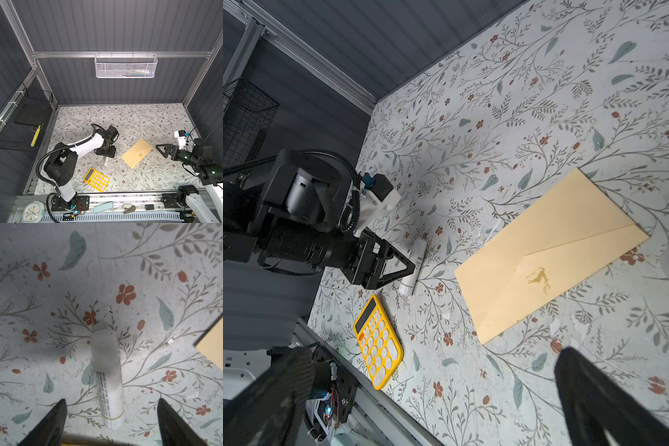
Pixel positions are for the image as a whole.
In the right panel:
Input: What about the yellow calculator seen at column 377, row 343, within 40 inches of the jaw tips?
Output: yep
